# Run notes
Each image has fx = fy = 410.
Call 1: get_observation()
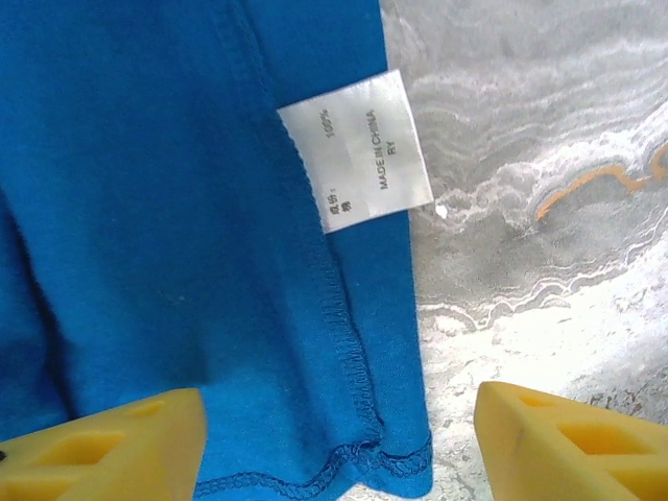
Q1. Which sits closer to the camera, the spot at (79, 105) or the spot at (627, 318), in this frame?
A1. The spot at (79, 105).

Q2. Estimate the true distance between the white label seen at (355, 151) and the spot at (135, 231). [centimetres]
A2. 5.7 cm.

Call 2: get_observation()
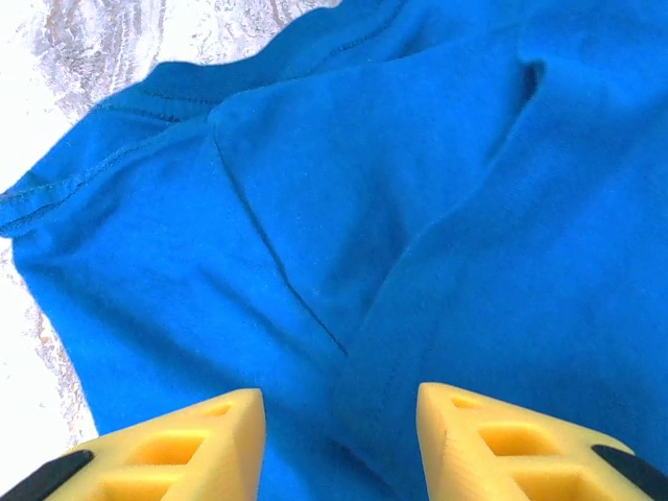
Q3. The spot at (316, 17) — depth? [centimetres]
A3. 14.9 cm.

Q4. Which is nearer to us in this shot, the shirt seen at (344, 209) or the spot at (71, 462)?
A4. The spot at (71, 462).

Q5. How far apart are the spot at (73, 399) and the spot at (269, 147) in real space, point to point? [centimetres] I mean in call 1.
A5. 8.7 cm.

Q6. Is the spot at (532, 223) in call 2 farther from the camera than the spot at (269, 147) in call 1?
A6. Yep.

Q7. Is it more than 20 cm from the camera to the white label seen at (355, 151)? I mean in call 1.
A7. Nope.

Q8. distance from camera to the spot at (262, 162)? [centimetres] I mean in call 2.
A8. 13.4 cm.

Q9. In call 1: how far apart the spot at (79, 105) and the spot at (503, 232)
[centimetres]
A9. 10.8 cm.

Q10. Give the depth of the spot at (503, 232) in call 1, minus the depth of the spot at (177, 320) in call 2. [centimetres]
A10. -2.3 cm.

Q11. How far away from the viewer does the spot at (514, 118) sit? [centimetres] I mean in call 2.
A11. 12.5 cm.

